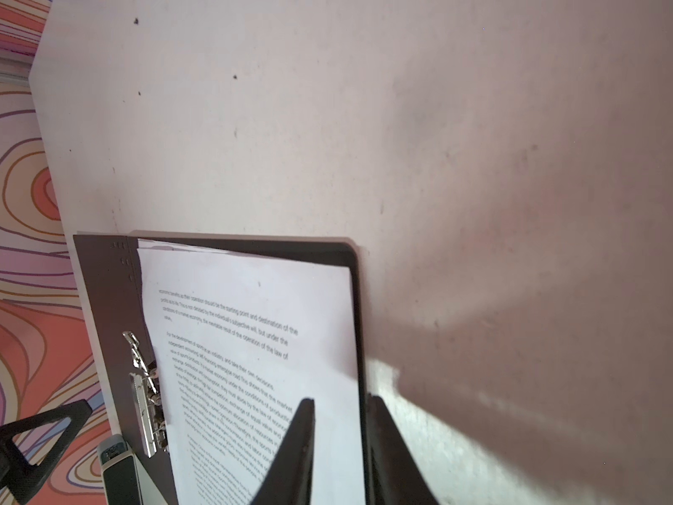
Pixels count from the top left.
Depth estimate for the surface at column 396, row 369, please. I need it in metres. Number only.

0.099

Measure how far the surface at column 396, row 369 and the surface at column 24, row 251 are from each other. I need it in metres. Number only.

0.680

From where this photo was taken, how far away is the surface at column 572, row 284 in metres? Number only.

0.064

